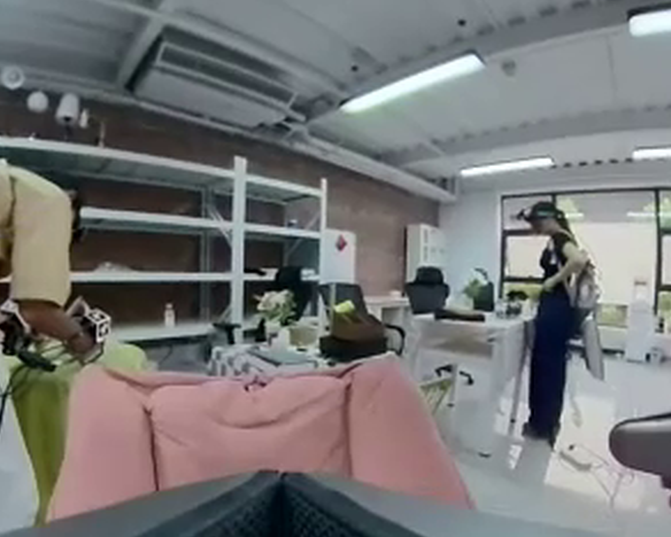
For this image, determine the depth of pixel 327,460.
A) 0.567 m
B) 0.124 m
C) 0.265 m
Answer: A
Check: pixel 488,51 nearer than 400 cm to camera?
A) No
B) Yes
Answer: B
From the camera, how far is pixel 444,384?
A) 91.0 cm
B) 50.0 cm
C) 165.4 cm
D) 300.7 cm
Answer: D
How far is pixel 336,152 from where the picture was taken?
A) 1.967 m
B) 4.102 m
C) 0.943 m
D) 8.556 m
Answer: B
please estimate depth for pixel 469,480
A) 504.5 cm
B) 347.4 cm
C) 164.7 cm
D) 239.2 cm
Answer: C
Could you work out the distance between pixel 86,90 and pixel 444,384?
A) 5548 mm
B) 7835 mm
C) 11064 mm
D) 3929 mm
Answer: D
